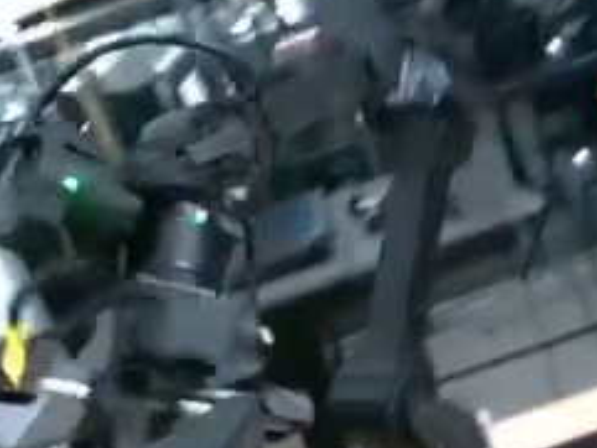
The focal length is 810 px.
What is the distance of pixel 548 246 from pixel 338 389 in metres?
3.23

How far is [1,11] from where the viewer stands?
11.430 feet

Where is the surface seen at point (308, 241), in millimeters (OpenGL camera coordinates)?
(19, -27, -1205)

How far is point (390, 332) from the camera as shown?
62.4 cm

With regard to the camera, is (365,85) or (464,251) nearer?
(365,85)

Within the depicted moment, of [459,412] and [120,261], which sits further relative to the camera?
[459,412]

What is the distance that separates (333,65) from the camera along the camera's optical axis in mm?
626

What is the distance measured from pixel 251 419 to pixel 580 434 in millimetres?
702

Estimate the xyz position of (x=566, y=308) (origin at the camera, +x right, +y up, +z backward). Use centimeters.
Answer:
(112.2, -35.1, -323.9)

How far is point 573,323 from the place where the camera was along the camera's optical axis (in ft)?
10.06

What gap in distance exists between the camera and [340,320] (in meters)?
1.04

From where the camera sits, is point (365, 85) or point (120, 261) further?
point (365, 85)

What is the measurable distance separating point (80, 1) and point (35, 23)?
0.21 m

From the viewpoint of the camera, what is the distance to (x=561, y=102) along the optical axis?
3491mm

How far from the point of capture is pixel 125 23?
3505 mm

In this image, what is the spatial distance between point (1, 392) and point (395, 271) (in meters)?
0.32

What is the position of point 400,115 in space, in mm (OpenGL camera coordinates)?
(87, 90, -676)

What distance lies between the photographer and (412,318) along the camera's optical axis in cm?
63.3

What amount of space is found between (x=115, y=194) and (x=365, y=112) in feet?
0.86

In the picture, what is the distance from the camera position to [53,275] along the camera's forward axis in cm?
46.2

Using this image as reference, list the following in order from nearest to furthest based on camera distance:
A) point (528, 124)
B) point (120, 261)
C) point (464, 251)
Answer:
point (120, 261) < point (464, 251) < point (528, 124)

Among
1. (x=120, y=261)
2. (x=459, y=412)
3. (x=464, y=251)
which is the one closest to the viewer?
(x=120, y=261)

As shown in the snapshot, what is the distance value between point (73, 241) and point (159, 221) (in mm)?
55
